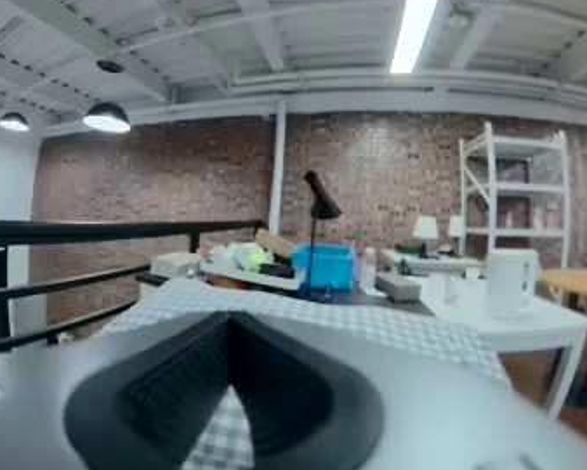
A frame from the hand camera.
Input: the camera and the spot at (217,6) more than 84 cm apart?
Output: yes
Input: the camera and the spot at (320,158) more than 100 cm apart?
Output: yes
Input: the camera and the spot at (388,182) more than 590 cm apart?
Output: no
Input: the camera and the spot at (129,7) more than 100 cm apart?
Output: yes
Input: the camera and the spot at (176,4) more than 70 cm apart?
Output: yes
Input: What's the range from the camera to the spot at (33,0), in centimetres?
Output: about 98.7 cm
